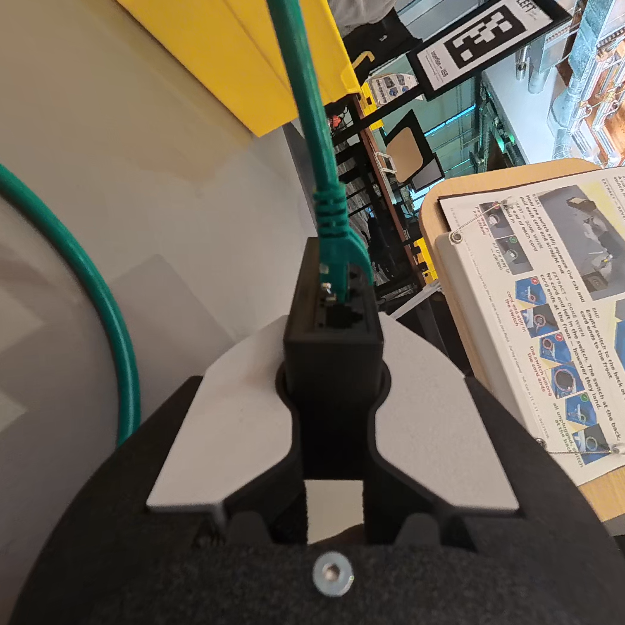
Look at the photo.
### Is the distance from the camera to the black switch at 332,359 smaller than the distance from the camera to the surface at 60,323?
Yes.

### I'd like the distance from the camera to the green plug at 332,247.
8.9 cm.

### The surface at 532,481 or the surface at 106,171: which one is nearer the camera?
The surface at 532,481.

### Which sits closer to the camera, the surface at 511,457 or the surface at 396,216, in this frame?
The surface at 511,457.

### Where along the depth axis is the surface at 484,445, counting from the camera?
6.8 cm.

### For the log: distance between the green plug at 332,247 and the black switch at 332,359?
3.0 cm.

